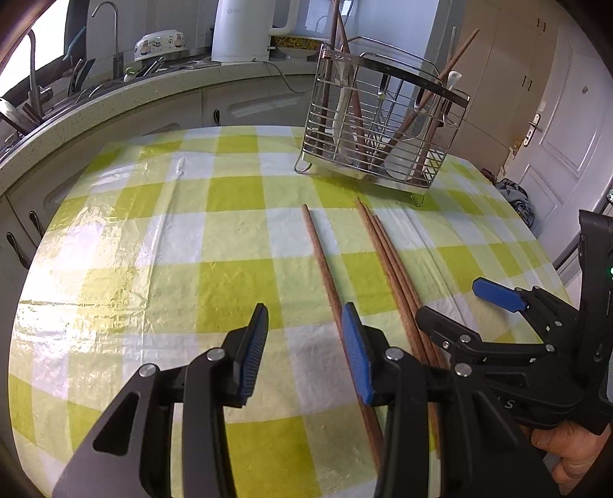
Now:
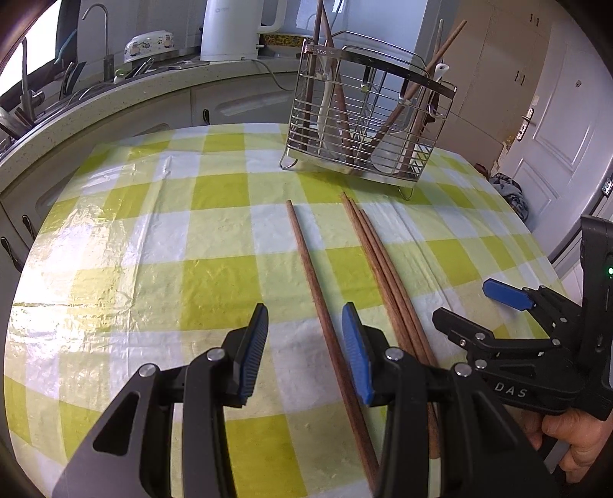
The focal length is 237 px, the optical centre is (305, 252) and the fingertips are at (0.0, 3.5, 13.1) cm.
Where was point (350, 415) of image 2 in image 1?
[365, 417]
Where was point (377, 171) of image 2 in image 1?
[390, 177]
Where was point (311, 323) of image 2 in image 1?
[327, 327]
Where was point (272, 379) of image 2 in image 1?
[290, 382]
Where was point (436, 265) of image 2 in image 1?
[446, 271]
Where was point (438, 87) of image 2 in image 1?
[452, 96]
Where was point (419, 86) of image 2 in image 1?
[433, 94]
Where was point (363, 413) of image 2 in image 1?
[377, 415]
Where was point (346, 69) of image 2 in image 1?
[363, 76]
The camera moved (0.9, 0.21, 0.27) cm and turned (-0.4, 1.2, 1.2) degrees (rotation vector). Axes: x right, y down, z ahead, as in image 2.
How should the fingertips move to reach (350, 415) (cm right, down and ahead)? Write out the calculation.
Match in image 1: (365, 417)
Lens distortion: too large to triangulate
Estimated depth ≈ 11.4 cm
Right of the camera ≈ 2.7 cm
Down from the camera ≈ 9.7 cm
From the fingertips = (right, down, depth) - fingertips = (2.7, 9.7, 11.4) - (0.0, 3.5, 13.1) = (2.7, 6.2, -1.7) cm
Between the fingers? no
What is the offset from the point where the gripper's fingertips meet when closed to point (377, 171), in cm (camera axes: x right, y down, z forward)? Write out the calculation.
Match in image 1: (390, 177)
Lens distortion: small
Without the rotation = (390, 177) rotated by (0.4, -1.2, -1.2) degrees = (383, 174)
Disparity in x = 383 - 377 = 6 px, too small to triangulate
Estimated depth ≈ 23.4 cm
Right of the camera ≈ 7.7 cm
Down from the camera ≈ -8.6 cm
From the fingertips = (right, down, depth) - fingertips = (7.7, -8.6, 23.4) - (0.0, 3.5, 13.1) = (7.7, -12.1, 10.3) cm
Between the fingers? no
